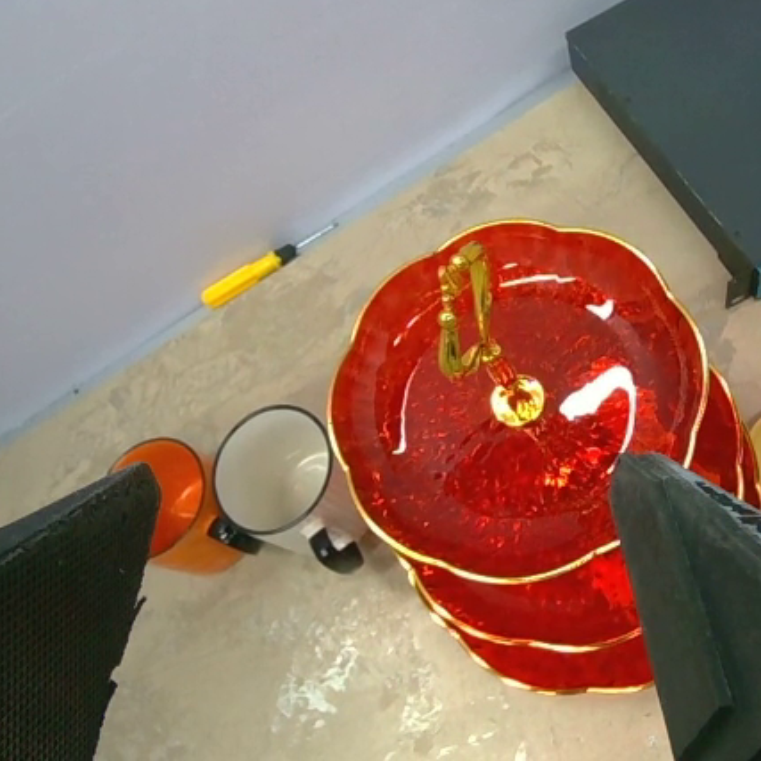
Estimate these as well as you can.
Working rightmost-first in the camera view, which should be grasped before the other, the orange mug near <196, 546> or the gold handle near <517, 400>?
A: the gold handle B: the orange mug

A

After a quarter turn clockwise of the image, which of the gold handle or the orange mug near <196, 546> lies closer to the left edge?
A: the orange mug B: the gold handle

A

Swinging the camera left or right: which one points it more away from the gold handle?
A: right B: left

B

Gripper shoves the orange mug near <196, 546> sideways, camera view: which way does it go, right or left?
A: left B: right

A

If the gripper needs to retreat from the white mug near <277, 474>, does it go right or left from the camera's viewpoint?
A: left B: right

B

